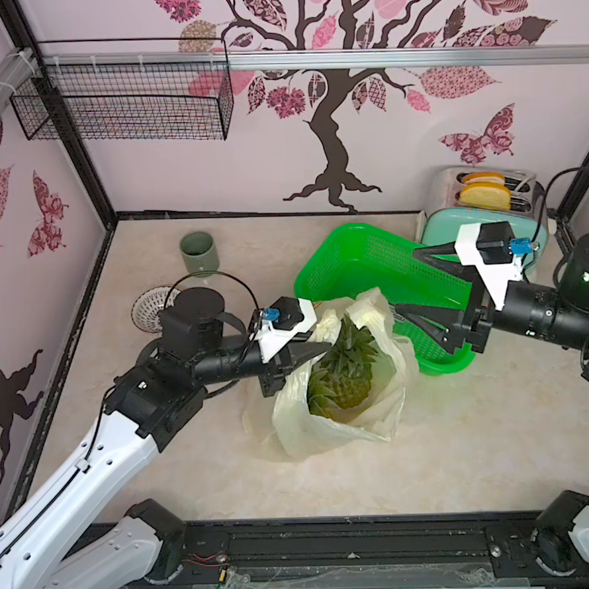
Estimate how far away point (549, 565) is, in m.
0.719
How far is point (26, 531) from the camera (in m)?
0.421
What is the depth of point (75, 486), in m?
0.449
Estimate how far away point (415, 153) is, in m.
1.153
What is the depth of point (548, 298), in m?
0.487
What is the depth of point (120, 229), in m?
1.217
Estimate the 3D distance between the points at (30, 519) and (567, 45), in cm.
112.9
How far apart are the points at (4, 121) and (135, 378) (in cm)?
61.6
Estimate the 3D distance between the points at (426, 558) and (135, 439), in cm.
53.0
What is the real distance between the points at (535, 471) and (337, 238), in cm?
58.4
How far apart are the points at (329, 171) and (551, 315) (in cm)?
78.3
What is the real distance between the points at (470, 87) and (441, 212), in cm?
27.8
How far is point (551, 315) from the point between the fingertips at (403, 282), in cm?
15.5
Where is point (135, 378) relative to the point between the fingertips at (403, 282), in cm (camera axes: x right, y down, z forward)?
-29.9, 10.6, -1.9
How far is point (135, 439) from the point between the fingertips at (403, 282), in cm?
32.8
